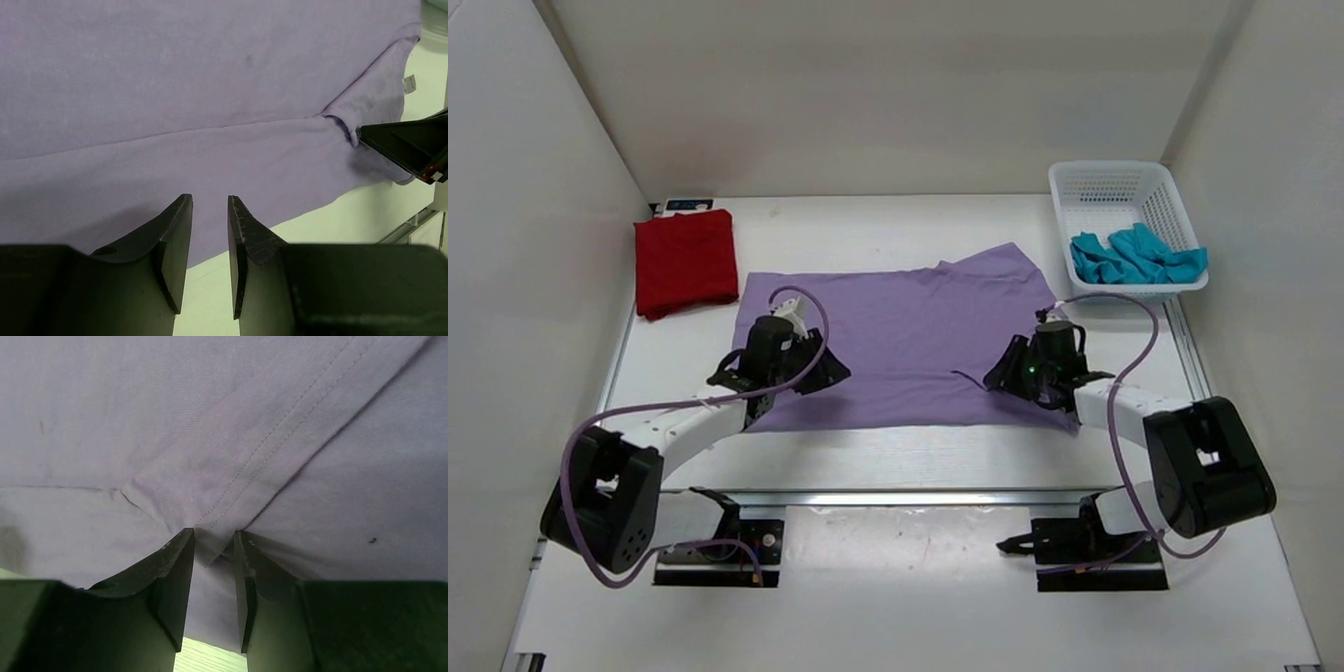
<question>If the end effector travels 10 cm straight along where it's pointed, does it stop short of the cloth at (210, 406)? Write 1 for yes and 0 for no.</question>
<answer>0</answer>
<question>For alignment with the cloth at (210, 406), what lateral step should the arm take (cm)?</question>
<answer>Left by 0.1 cm</answer>
